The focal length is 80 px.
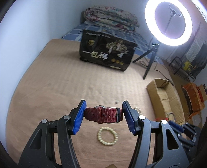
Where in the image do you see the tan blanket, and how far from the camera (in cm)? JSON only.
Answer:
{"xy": [54, 82], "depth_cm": 25.6}

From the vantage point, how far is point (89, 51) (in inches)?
12.74

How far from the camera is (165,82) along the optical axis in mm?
346

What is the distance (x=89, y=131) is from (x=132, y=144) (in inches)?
5.76

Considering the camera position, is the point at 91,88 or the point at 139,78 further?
the point at 139,78

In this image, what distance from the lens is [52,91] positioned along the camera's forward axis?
23.3cm

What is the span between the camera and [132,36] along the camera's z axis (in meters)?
0.899

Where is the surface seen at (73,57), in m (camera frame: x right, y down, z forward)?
(-0.146, -0.115, 0.358)

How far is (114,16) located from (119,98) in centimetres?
100.0

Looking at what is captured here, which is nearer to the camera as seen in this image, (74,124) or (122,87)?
(74,124)

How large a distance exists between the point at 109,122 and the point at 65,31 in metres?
0.782

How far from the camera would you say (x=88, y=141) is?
17.5 centimetres

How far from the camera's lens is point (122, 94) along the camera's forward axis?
0.297m

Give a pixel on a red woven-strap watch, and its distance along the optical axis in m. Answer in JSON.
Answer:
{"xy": [103, 114], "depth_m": 0.092}

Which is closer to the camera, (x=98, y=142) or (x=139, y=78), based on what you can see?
(x=98, y=142)

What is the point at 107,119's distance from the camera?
89mm

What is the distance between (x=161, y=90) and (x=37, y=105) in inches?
22.64

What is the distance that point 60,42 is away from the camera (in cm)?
41.0

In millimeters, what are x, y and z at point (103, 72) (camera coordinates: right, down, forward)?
(-3, -41, 346)
